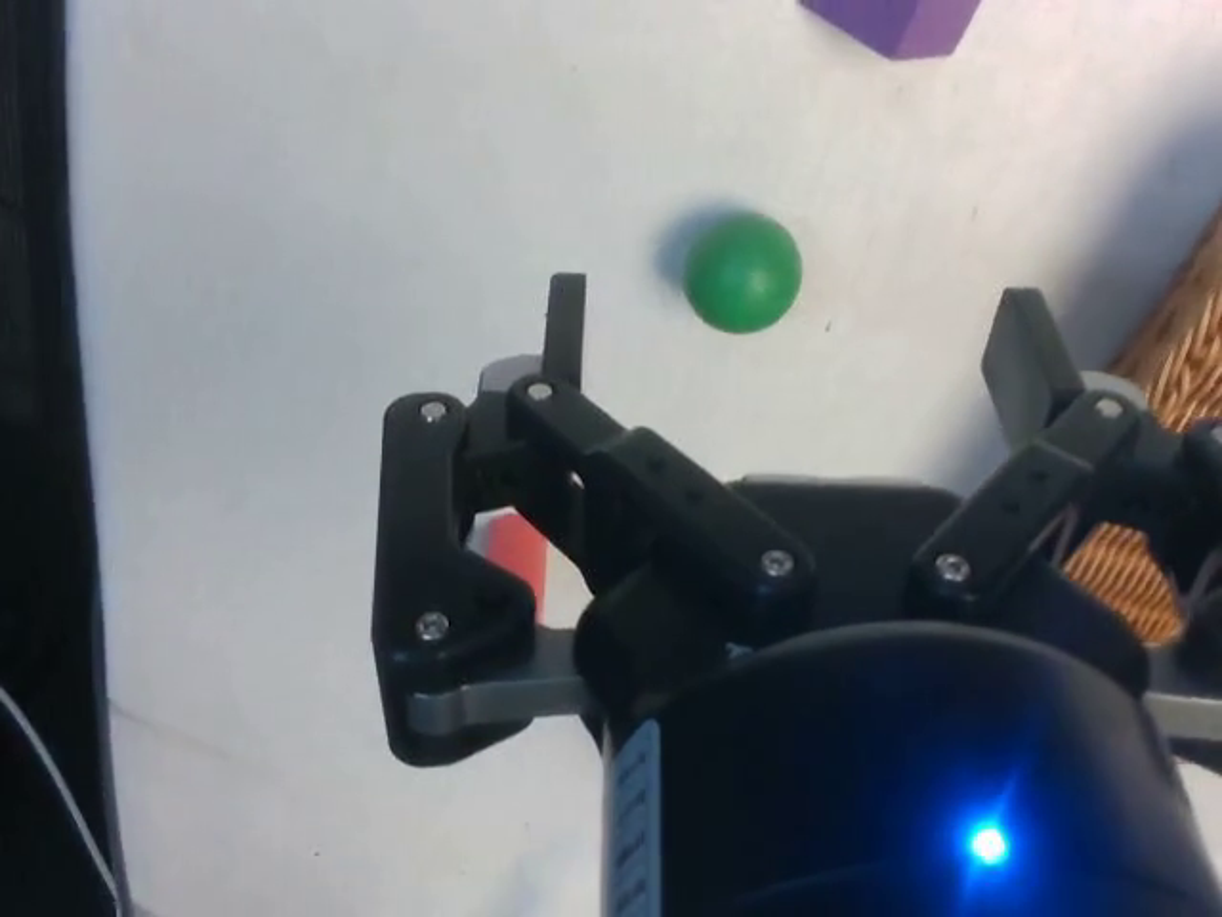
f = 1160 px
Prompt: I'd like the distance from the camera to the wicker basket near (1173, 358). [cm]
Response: 40.5

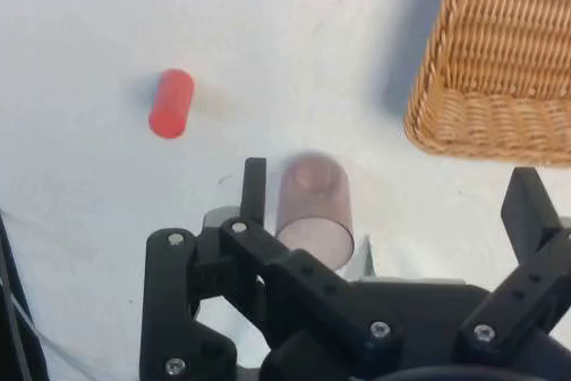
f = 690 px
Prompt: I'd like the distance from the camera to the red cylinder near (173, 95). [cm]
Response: 55.2

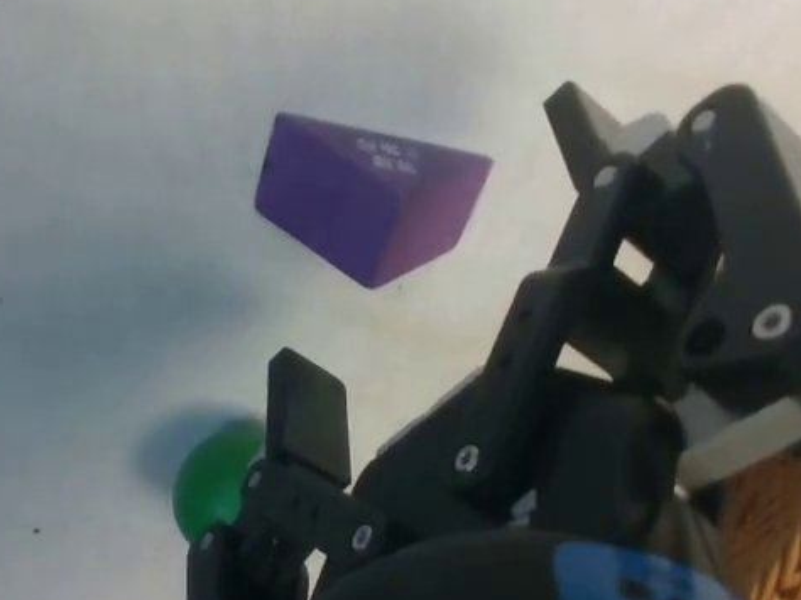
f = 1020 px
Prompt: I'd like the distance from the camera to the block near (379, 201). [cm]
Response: 24.5

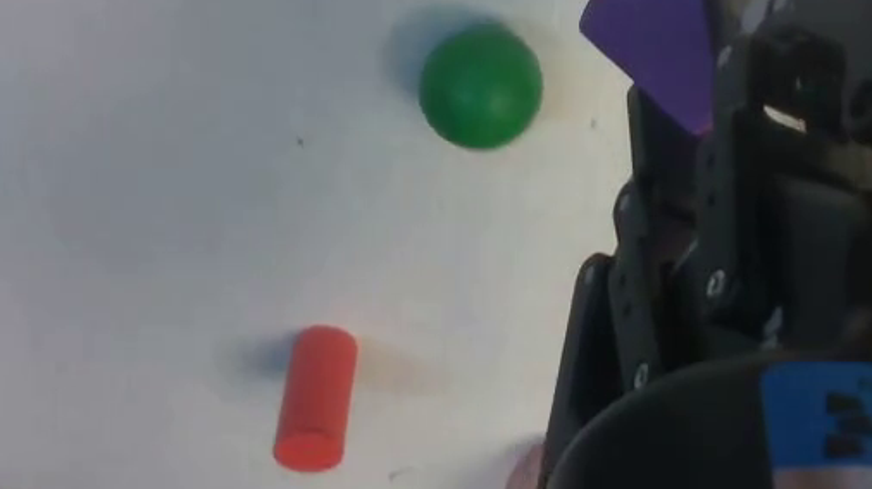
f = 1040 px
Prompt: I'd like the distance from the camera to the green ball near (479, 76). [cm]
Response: 34.7

